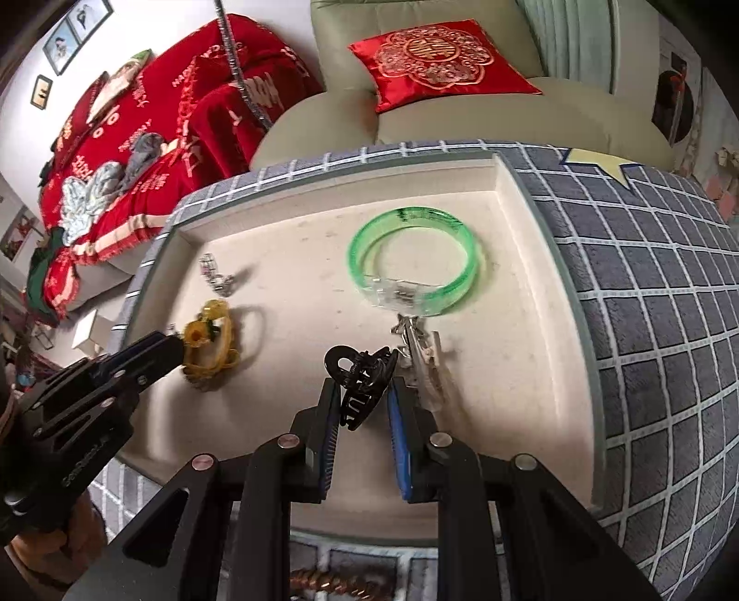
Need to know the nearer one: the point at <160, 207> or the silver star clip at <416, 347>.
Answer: The silver star clip at <416, 347>
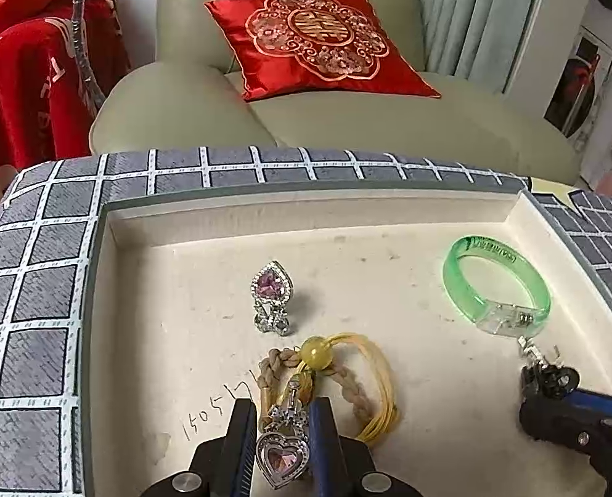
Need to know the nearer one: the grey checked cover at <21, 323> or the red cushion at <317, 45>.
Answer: The grey checked cover
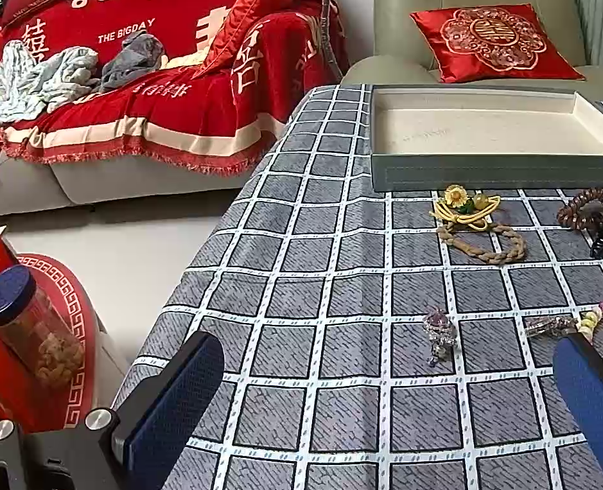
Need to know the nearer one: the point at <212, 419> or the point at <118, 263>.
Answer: The point at <212, 419>
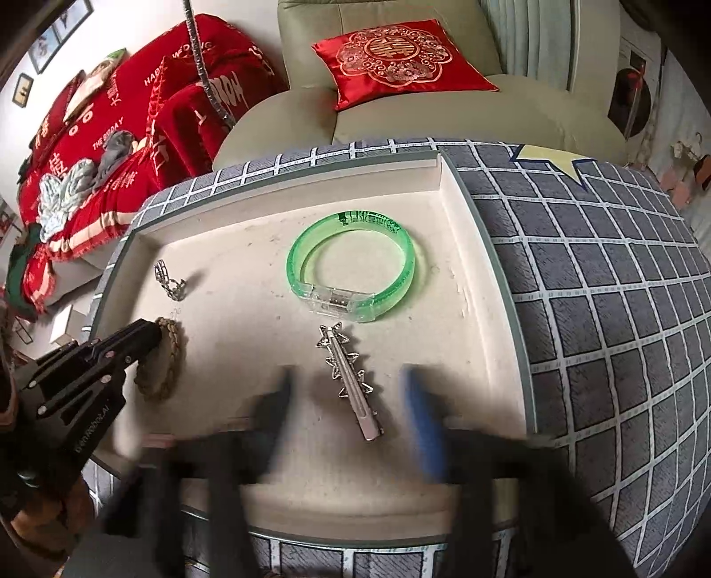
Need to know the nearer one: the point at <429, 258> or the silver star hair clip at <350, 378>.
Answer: The silver star hair clip at <350, 378>
